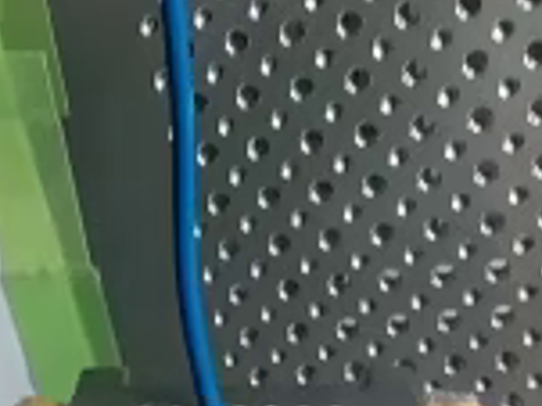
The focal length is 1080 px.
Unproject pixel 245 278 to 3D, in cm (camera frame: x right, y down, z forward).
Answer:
(-1.0, 3.0, 42.6)

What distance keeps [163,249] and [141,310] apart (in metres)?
0.03

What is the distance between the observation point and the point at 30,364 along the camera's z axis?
1.509 ft

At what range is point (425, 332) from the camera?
0.42 metres

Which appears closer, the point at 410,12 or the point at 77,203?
the point at 410,12

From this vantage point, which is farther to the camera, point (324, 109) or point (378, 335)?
point (378, 335)

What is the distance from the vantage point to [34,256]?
0.43 meters

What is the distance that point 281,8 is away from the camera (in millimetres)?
378

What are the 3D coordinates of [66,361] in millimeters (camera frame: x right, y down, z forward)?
(-88, 67, 456)

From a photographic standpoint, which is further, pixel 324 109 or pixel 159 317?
pixel 159 317

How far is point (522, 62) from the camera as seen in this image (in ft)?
1.23

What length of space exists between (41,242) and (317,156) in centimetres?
11.9

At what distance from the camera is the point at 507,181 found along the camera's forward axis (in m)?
0.39

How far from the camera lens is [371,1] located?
1.223 ft

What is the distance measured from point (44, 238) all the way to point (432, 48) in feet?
0.56

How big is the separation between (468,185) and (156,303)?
0.441 ft

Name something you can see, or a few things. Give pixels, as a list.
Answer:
- blue cable [181, 145]

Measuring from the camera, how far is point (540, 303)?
41.0 centimetres
